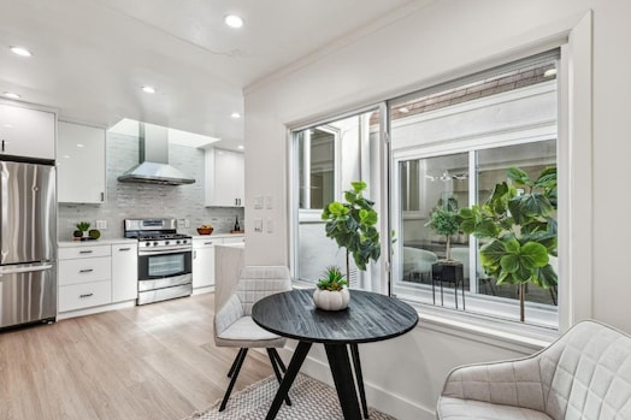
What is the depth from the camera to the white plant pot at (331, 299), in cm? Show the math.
Edges: (313, 299), (349, 299)
True span parallel to the image plane ≈ 19.8 cm
Span in the image = 349 - 313 = 36 px
Focal length ≈ 320 px
Depth = focal length * true span / span in the image = 320 * 19.8 / 36 = 176.0 cm
